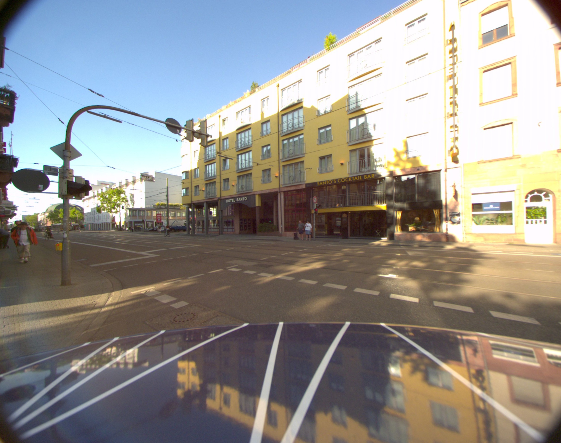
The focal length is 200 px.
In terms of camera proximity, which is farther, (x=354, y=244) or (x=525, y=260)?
(x=354, y=244)

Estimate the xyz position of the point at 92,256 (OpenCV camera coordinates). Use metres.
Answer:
(-10.86, 1.91, 11.34)

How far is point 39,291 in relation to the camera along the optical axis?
16.5 feet

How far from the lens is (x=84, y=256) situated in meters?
11.5

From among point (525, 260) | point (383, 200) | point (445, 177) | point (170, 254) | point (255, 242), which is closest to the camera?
point (525, 260)

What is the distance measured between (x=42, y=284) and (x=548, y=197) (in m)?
22.6

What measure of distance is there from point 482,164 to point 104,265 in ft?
69.5

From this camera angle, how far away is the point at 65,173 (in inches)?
204

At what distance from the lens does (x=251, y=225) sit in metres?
31.1

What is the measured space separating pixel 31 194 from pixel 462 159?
65.0ft

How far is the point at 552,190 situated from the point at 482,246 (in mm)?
4347

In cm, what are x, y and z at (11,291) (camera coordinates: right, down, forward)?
(-668, 169, 488)

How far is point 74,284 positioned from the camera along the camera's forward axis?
589 centimetres

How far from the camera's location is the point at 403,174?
14451mm

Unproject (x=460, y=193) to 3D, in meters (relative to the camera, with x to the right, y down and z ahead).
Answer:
(11.56, -1.95, 12.72)

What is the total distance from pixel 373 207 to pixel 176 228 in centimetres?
3997

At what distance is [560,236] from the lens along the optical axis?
34.3 ft

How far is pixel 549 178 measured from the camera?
34.9 feet

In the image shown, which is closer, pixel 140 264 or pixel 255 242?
pixel 140 264

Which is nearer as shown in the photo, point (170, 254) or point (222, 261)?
point (222, 261)

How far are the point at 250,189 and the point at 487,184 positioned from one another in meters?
20.1

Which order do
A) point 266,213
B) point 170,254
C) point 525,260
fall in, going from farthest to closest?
point 266,213 → point 170,254 → point 525,260

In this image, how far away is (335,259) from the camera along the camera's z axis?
28.1ft
